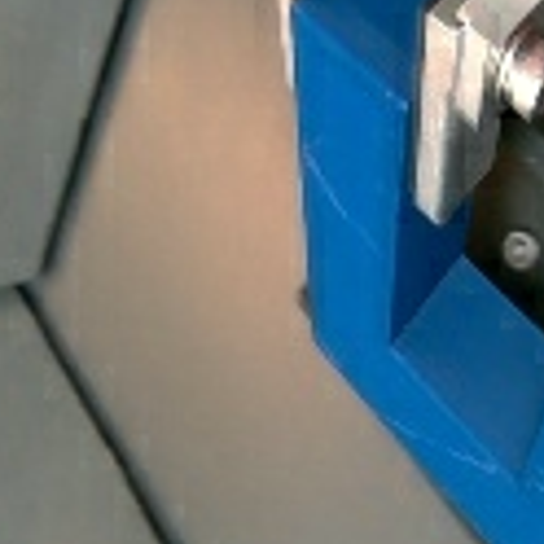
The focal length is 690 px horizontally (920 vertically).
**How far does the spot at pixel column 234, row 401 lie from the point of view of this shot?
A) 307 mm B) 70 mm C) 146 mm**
A) 307 mm

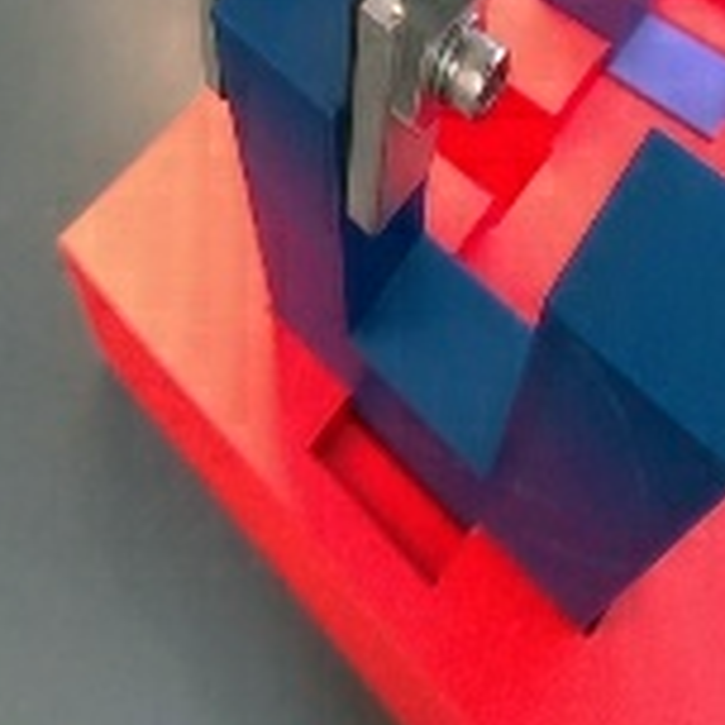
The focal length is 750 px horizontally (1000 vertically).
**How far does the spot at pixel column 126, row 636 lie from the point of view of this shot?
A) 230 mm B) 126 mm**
A) 230 mm

